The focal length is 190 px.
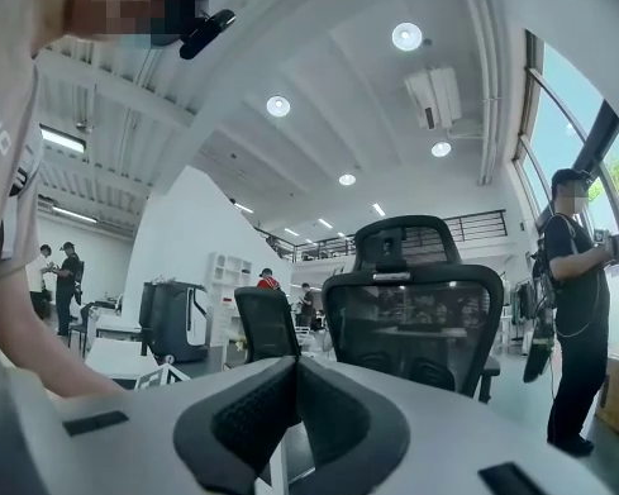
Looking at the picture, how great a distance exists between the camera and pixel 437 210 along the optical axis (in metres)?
5.171

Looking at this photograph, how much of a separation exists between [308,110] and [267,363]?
18.496 ft

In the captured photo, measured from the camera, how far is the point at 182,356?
1895mm

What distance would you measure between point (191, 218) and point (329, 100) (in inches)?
167.01

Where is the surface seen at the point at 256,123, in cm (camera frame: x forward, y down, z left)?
(456.1, -335.0, 137.6)

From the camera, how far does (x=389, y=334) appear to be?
1.629 ft

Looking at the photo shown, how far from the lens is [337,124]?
15.886 feet

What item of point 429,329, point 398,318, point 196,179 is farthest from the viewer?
point 196,179

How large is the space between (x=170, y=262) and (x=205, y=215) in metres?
1.316

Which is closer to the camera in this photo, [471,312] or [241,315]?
[471,312]

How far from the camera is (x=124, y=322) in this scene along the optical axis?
1.771 meters

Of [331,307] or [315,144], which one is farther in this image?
[315,144]

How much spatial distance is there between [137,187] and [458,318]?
4.056 meters

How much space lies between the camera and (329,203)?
711.6cm

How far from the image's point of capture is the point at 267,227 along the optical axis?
25.246 feet

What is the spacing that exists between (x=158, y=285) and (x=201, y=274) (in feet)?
4.171

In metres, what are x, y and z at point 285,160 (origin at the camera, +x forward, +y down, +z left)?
(5.907, -2.842, 0.753)

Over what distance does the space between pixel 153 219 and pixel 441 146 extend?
6.274 meters

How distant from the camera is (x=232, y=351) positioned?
1312mm

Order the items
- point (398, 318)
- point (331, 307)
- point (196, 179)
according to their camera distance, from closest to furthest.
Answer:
point (398, 318) → point (331, 307) → point (196, 179)

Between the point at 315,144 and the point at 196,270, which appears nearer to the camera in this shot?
the point at 196,270

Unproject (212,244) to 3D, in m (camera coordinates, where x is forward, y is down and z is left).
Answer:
(3.713, -0.074, 2.039)

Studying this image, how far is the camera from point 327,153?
5.899m
